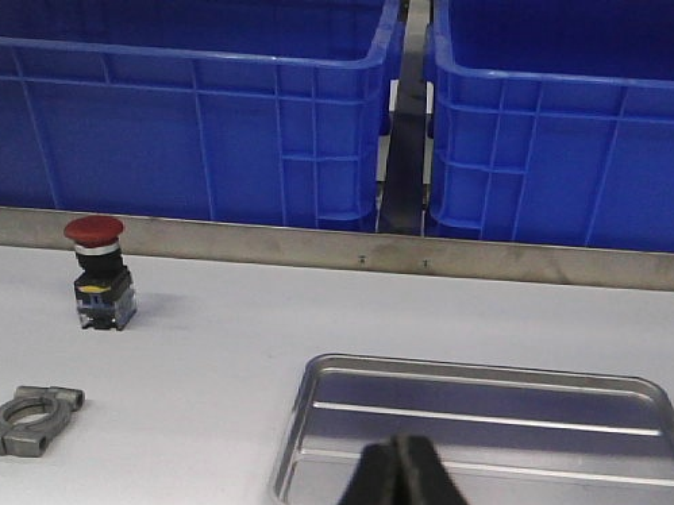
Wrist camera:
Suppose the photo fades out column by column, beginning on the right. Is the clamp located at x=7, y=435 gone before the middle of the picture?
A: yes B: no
B
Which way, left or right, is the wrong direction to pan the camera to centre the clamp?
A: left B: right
B
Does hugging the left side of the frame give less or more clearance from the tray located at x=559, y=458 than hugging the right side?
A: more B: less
A
